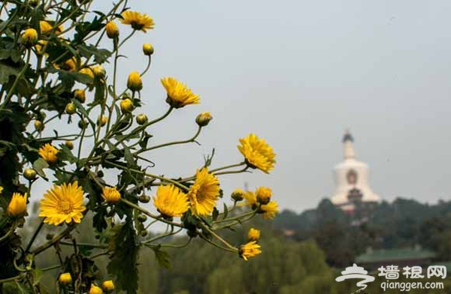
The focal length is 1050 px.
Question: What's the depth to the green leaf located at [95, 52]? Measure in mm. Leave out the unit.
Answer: 1148

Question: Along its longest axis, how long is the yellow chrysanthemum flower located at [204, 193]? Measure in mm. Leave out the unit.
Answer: 47

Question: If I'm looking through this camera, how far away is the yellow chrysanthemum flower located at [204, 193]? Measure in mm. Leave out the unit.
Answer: 1071

